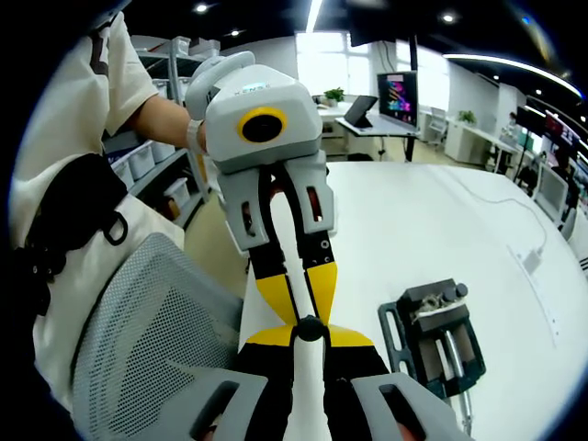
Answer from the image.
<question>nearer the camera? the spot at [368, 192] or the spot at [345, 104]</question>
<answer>spot at [368, 192]</answer>
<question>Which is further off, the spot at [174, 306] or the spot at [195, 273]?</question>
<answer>spot at [195, 273]</answer>
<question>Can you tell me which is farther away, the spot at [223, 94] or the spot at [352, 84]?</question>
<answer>spot at [352, 84]</answer>
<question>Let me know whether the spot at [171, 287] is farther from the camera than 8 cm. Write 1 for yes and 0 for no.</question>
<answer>1</answer>
